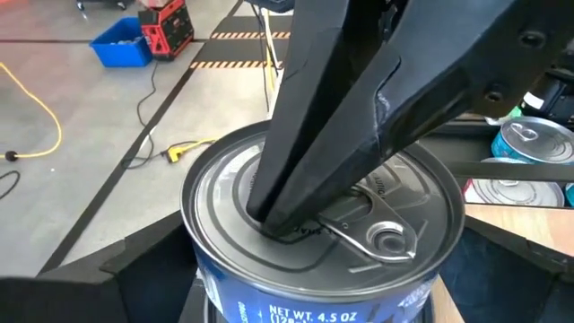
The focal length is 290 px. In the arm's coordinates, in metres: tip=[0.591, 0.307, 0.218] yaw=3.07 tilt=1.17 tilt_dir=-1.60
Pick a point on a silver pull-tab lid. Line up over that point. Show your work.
Silver pull-tab lid: pixel (324, 242)
Spot straight below the gripper: (316, 215)
Error right in the image ≈ 0.002 m
Error up in the image ≈ -0.025 m
Image right, in the arm's axes = (cos(yaw), sin(yaw)) = (cos(3.07), sin(3.07)) = (-0.997, 0.072)
Image up, in the arm's axes = (-sin(yaw), cos(yaw)) = (-0.072, -0.997)
Move = error right × image right + error up × image up = 0.002 × (-0.997, 0.072) + (-0.025) × (-0.072, -0.997) = (0.000, 0.025) m
Goal = tip + move = (0.591, 0.307) + (0.000, 0.025) = (0.591, 0.332) m
Length of the move = √(0.000² + 0.025²) = 0.025 m
Already lined up (within 0.02 m)? 0.025 ≥ 0.02, so no
